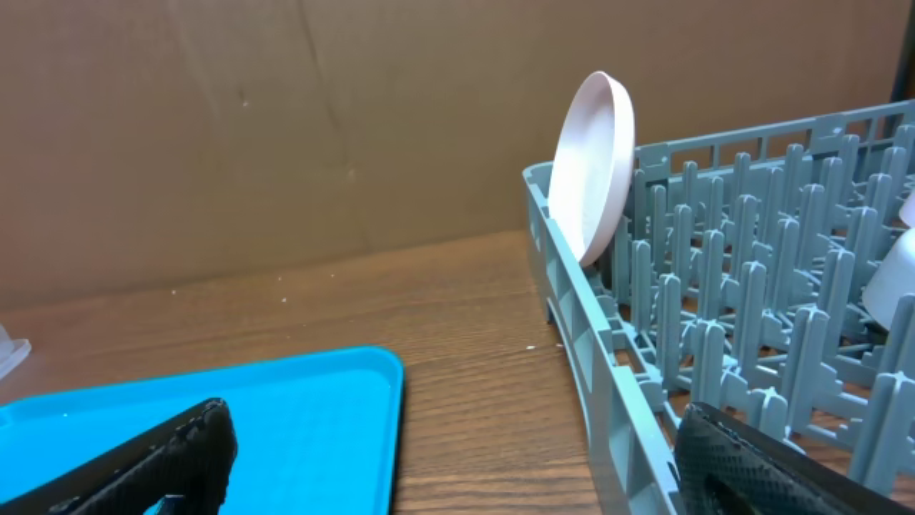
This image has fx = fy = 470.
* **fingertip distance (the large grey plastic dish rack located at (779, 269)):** 348 mm
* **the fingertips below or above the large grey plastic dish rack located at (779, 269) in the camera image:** below
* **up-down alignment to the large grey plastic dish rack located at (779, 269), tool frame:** 80 mm down
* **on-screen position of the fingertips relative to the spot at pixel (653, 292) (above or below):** below
